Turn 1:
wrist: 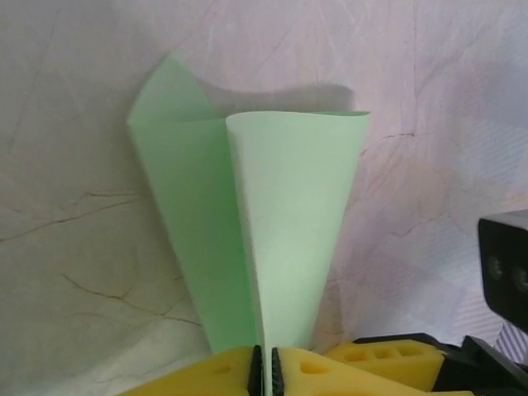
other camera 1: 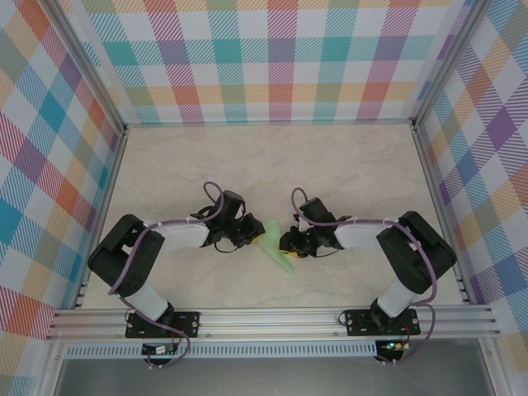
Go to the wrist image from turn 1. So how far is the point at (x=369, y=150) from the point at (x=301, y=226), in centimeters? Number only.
4.1
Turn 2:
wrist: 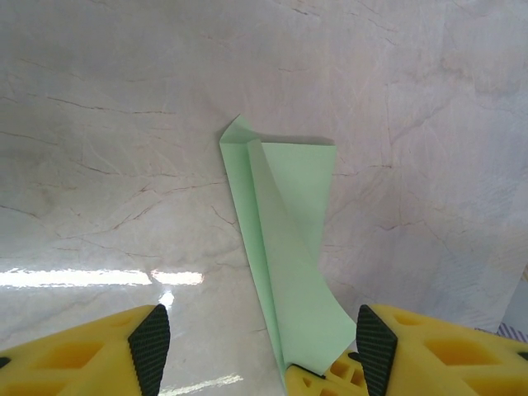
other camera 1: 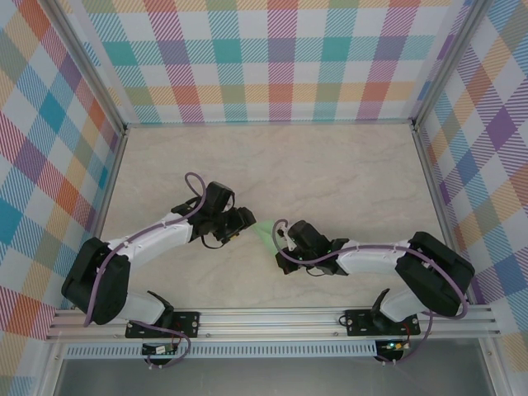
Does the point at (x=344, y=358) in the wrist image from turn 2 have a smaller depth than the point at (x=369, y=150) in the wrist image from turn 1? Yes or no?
No.
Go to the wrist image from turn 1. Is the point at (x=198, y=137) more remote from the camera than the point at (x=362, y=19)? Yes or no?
No.
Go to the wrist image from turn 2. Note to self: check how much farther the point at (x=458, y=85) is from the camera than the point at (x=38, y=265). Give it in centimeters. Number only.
13.0
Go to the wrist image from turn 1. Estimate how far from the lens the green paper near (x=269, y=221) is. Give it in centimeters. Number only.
12.0
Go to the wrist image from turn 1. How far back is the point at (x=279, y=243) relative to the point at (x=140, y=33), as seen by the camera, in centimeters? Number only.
5.0
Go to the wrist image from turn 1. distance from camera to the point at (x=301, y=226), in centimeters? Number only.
13.2
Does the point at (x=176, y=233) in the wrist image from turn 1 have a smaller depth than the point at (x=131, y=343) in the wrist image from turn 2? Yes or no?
No.
